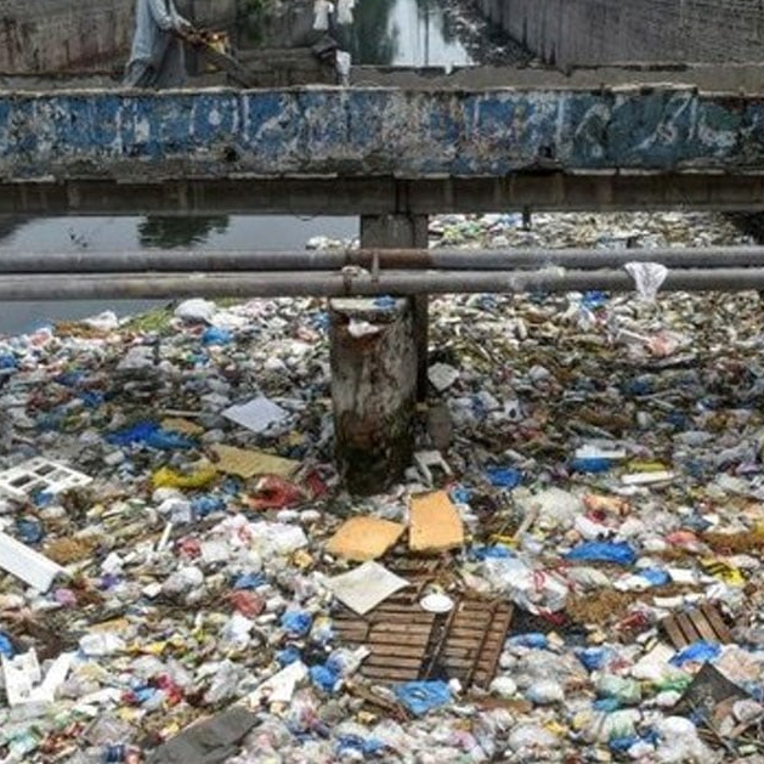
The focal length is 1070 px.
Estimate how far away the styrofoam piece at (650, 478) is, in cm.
703.5
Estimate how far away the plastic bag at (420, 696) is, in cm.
502.7
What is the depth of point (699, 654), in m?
5.277
